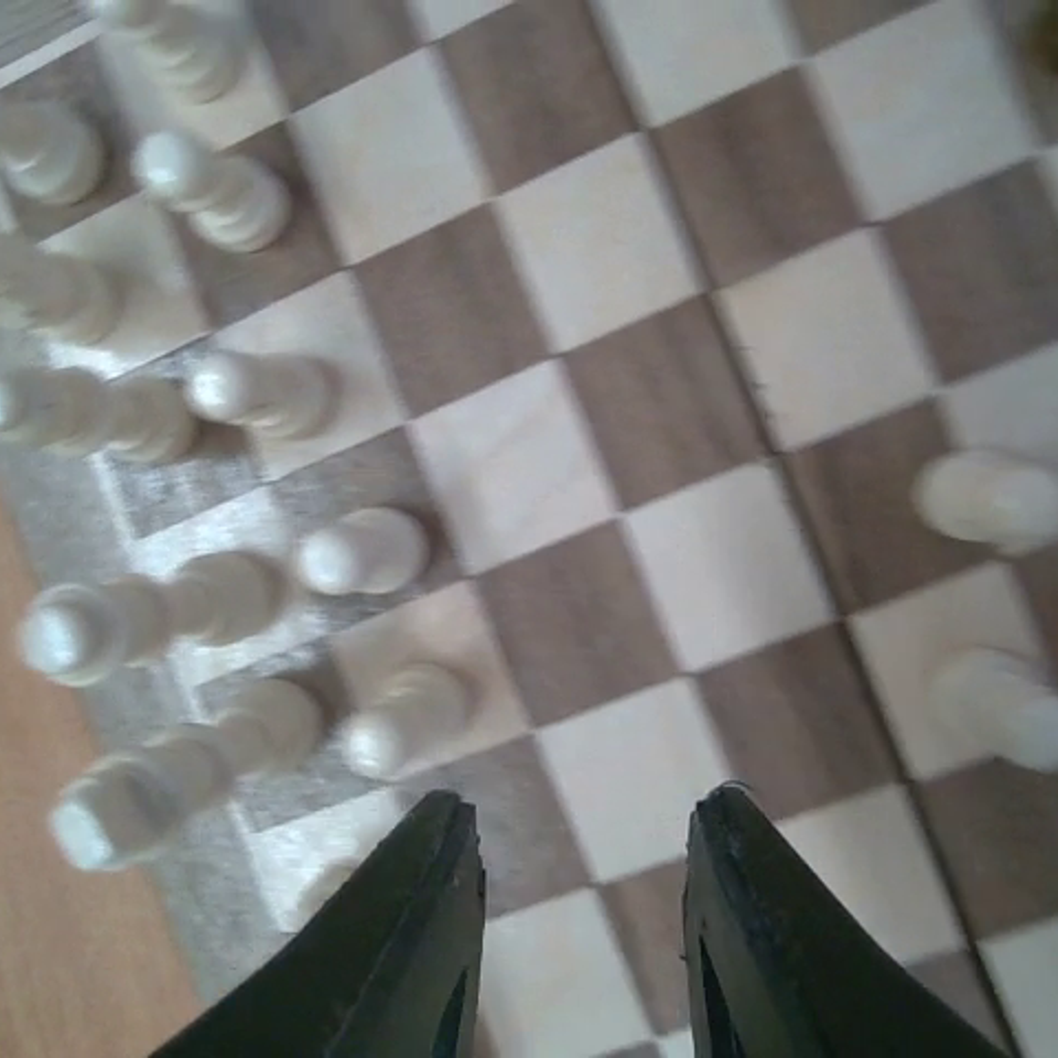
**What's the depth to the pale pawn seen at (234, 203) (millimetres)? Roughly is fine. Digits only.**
149

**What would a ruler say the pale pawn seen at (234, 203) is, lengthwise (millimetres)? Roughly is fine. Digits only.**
28

